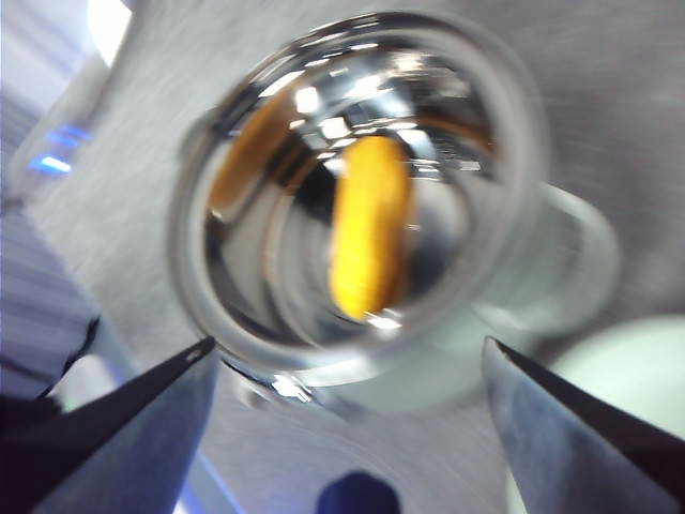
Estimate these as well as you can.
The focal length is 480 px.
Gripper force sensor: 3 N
How far ahead of the fingertips, along the gripper's axis, is the point at [202, 214]? Use inches. Reply in plain English.
About 7.7 in, forward only.
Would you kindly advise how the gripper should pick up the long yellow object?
Please grip it gently across its narrow middle and lift it clear without knocking anything around it.
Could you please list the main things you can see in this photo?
I can see a shiny metal-lined pot with a pale green outside, a yellow-orange corn-like object, another pale green object, a grey surface and two gripper fingers.
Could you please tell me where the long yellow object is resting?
Inside the shiny metal container.
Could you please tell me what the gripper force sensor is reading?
It reads 3 N.
